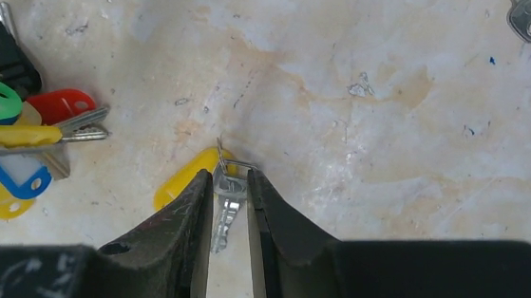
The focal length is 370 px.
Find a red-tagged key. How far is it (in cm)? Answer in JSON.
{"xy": [56, 106], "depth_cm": 17.6}
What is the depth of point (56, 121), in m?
0.177
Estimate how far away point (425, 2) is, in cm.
17.0
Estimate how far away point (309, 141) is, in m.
0.183
